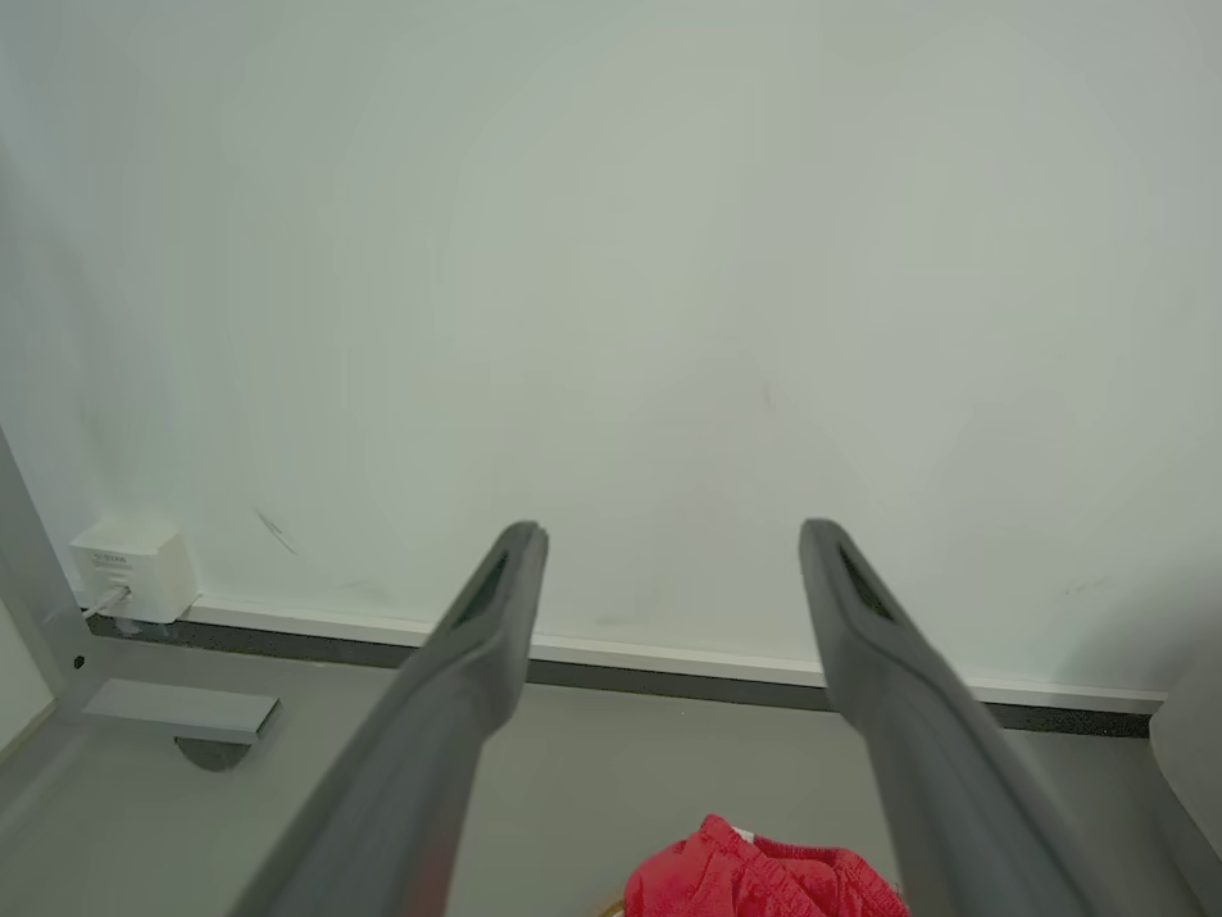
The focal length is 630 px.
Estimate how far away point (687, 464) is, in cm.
57.9
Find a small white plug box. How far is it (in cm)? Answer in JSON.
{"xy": [136, 566], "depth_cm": 59.5}
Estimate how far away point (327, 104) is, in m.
0.443
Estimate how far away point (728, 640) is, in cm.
68.6
